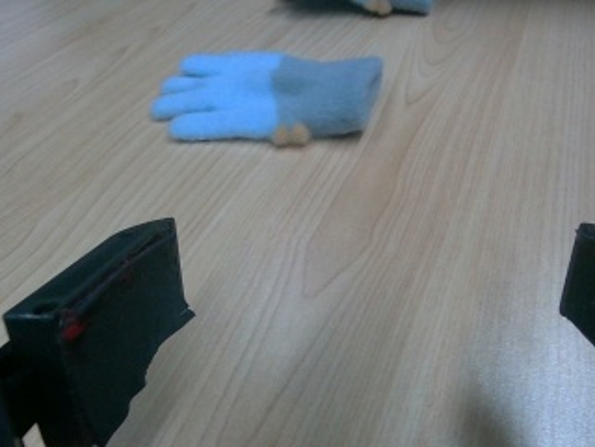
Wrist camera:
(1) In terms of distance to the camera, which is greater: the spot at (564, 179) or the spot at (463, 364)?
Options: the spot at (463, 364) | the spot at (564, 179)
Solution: the spot at (564, 179)
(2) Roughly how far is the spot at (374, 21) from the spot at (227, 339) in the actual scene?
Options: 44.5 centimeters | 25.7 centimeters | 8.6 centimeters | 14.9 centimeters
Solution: 25.7 centimeters
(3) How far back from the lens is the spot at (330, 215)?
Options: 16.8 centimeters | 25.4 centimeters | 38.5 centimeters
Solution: 16.8 centimeters
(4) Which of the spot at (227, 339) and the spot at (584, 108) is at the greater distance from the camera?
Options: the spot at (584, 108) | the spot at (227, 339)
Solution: the spot at (584, 108)
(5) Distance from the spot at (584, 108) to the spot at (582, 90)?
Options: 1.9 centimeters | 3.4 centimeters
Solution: 1.9 centimeters
